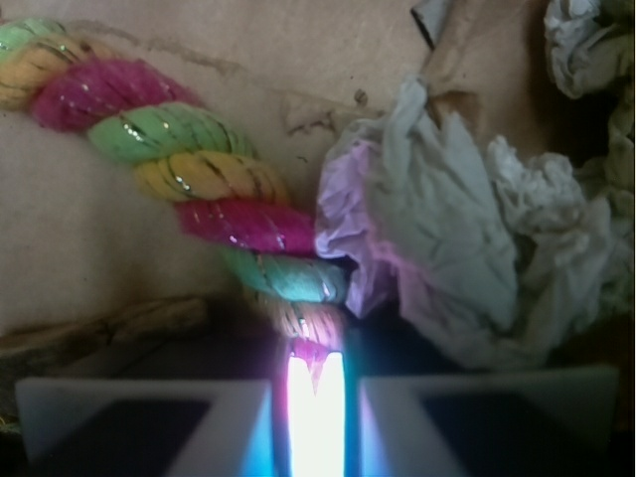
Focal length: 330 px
The point at 107,310 nearer to the lens than the point at 606,46? No
What's the camera depth reading for the point at 536,129? 6 cm
Estimate depth: the point at 586,115. 6 cm
So how far away from us is the point at 138,248 in this picture? 7 cm
